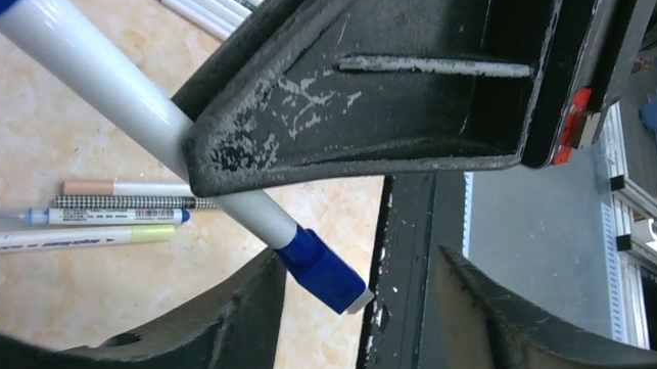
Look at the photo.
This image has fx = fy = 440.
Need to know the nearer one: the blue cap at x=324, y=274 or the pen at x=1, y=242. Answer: blue cap
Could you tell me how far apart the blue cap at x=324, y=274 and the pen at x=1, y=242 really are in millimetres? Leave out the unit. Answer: 265
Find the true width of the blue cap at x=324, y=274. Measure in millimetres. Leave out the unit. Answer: 12
